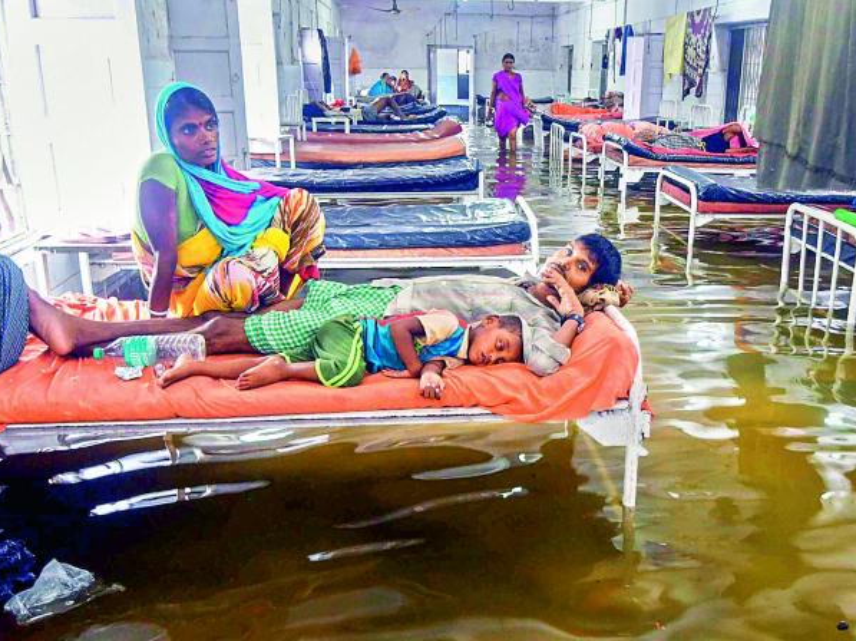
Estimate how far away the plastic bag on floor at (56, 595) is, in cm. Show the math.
Edges: (17, 624), (120, 584)
Actual span: about 31.3 cm
Span in the image = sqrt((120 - 17)^2 + (624 - 584)^2) = 110 px
Focal length: about 860 px
Depth = focal length * actual span / span in the image = 860 * 31.3 / 110 = 244.7 cm
